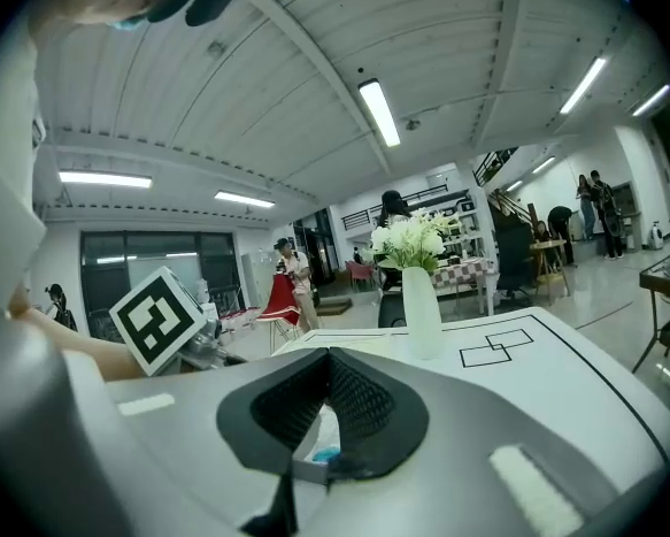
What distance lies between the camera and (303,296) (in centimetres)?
213.1

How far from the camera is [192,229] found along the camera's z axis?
3.351 metres

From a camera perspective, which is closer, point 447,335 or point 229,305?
point 447,335

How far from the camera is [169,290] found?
0.099m

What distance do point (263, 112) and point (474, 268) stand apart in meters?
2.755

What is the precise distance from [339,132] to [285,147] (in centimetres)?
80.5

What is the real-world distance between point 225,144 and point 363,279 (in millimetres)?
4051

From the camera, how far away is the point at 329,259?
14.232ft

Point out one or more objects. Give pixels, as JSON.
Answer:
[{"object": "packet", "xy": [323, 440]}]

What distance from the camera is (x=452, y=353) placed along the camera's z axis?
322 millimetres

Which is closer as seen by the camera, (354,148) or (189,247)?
(354,148)

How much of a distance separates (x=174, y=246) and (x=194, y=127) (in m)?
2.965

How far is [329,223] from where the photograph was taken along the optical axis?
4302 millimetres

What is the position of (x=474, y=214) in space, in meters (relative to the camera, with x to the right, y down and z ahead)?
(2.459, -0.932, 2.528)

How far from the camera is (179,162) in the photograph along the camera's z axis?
149.8 centimetres

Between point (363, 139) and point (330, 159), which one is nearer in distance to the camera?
point (363, 139)

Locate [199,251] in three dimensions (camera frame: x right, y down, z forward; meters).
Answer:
(-3.276, -0.402, 3.519)

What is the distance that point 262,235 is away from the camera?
4.587m
